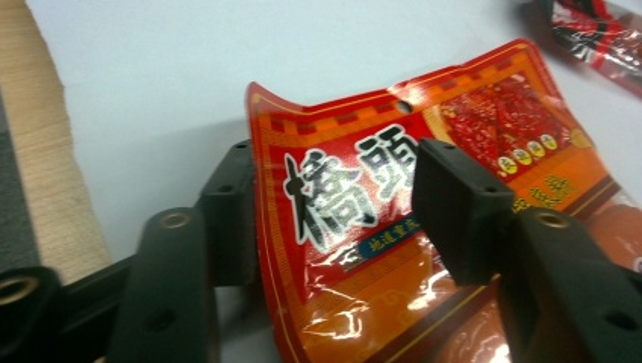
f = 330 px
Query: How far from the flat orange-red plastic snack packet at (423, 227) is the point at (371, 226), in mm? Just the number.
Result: 17
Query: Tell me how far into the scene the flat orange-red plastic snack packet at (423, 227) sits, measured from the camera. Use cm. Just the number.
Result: 10.5
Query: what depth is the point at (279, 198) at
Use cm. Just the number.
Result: 9.7
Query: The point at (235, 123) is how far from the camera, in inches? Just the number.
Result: 4.6
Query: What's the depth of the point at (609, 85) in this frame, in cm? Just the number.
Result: 22.1
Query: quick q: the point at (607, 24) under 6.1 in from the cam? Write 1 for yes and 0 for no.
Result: 0
